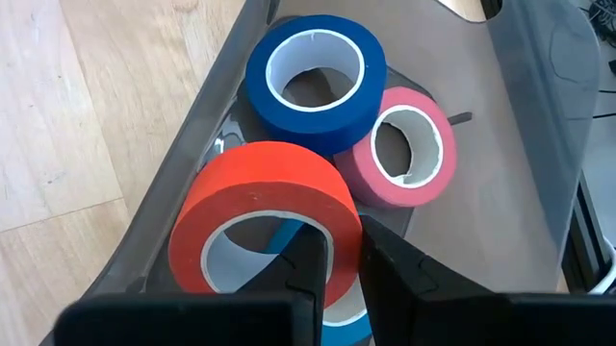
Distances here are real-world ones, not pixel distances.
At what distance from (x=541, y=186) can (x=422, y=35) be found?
0.445 ft

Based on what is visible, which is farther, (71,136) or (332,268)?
(71,136)

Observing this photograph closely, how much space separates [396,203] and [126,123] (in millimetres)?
133

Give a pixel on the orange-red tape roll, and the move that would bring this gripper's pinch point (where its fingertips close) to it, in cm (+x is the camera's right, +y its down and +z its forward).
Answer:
[266, 207], offset (-2.2, -1.0, -2.4)

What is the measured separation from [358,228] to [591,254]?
21.2 cm

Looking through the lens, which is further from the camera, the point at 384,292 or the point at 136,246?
the point at 136,246

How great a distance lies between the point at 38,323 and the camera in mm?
127

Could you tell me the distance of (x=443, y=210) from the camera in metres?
0.192

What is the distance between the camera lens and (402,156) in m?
0.179

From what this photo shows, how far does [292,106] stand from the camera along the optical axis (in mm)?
127

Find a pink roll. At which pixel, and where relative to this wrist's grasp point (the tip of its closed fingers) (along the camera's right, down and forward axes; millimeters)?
[409, 143], offset (46, -36, 66)

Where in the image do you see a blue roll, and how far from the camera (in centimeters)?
[316, 82], 16.8 centimeters

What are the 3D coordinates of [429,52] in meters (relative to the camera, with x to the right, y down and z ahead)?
(0.079, -0.081, 0.204)

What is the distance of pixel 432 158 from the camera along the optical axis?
0.533ft

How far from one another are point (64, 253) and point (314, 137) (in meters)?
0.117

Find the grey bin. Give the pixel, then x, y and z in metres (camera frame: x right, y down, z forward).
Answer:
(539, 183), at (0.163, 0.005, 0.220)

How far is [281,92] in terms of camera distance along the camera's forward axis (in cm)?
14.8

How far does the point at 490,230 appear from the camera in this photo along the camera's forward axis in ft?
0.664

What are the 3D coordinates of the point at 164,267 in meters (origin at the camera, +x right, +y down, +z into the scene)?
(-0.066, 0.042, 0.142)

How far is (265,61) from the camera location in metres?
0.135

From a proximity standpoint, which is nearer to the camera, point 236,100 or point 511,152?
point 236,100
